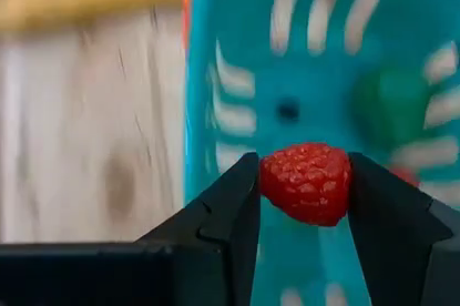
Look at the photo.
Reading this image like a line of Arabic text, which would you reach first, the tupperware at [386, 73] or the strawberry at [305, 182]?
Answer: the tupperware
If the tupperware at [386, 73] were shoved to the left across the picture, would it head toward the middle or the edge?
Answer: the middle
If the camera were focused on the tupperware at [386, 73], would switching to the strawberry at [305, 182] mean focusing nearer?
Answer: yes
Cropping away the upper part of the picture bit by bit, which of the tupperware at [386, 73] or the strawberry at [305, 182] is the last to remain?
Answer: the strawberry
